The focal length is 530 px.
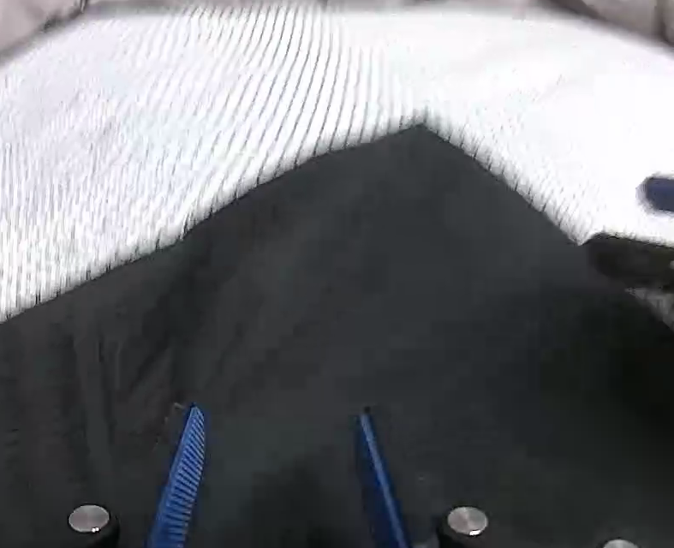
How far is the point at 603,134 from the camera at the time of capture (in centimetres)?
38.6

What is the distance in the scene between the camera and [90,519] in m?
0.07

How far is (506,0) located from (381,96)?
0.28m

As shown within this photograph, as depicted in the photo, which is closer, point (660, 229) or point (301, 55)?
point (660, 229)

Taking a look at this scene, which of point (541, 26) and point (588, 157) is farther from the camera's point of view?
point (541, 26)

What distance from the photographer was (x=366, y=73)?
1.360ft

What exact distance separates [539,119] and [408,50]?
135 mm

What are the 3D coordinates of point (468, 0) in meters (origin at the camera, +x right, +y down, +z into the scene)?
(0.153, -0.305, 0.526)

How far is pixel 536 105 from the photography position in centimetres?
40.4

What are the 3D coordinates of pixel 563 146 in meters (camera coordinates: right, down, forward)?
(0.173, -0.097, 0.370)

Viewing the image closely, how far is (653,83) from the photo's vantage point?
0.47m

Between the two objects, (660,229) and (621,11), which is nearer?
(660,229)

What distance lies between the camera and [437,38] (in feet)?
1.54

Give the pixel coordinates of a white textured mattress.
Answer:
(37, 157)

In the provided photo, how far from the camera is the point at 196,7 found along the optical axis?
0.50 meters

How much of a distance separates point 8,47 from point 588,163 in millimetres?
556

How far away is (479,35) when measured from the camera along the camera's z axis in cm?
48.3

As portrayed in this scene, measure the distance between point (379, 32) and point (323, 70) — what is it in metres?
0.10
